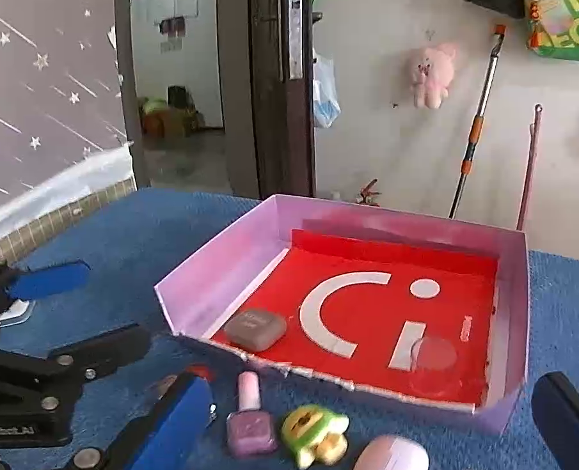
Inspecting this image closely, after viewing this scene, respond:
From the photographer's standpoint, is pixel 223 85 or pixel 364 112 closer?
pixel 364 112

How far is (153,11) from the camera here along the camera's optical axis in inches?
162.65

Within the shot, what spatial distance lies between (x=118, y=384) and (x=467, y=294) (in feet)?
1.217

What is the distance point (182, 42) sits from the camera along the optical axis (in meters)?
4.129

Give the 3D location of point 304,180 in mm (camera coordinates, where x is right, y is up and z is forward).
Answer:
(38, 142, 1014)

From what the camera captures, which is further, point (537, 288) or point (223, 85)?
point (223, 85)

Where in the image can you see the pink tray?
[517,268]

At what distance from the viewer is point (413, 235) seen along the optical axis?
0.433 m

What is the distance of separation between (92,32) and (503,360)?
1021mm

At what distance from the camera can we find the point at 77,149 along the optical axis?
827 millimetres

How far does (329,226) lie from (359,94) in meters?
1.143

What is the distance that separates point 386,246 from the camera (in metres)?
0.446

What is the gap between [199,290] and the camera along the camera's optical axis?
0.404 metres

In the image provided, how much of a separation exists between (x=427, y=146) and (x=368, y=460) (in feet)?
4.476

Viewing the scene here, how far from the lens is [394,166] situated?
151.8 cm

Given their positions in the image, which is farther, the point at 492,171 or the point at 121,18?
the point at 492,171

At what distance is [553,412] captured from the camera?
77 mm

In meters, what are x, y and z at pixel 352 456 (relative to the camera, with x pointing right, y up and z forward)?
(0.039, -0.158, 0.247)
